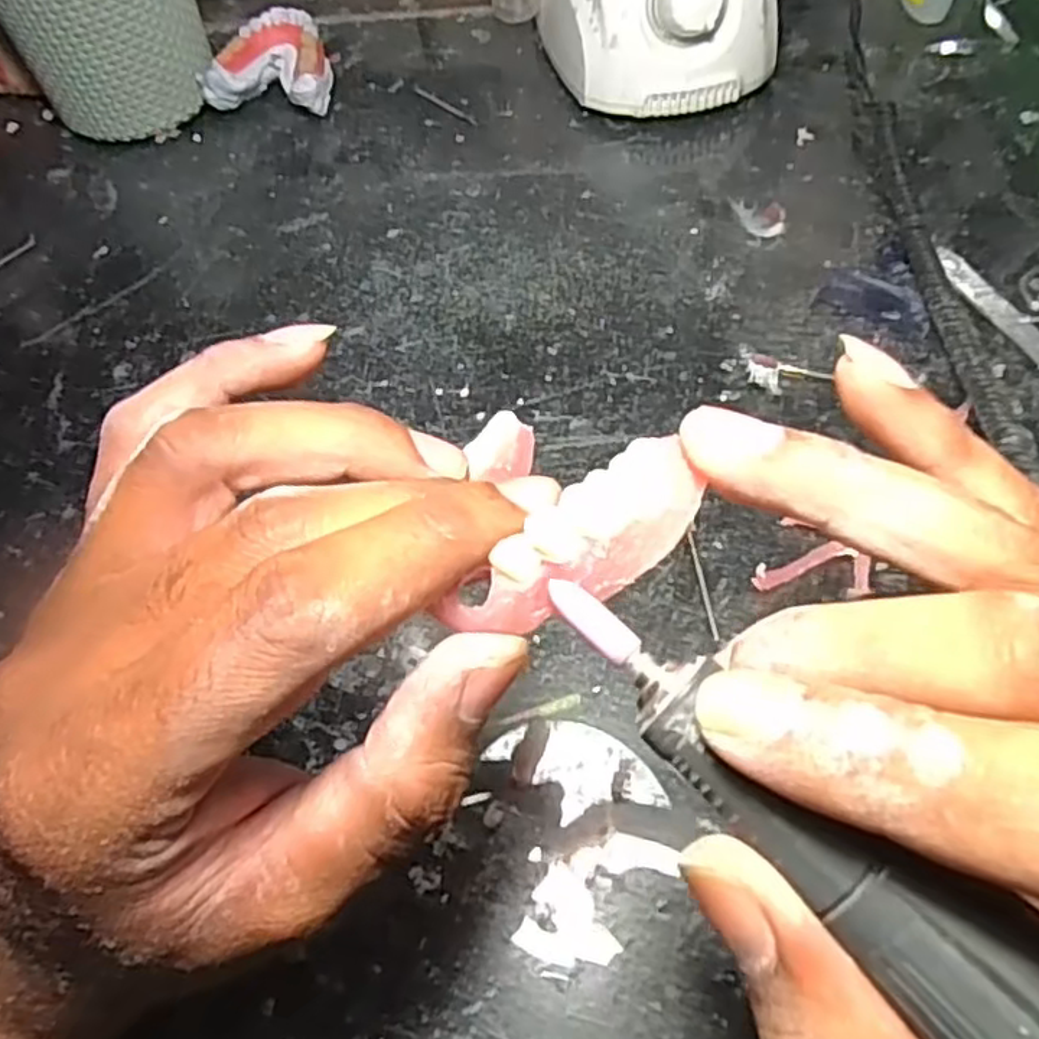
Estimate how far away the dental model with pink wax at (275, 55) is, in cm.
45.2
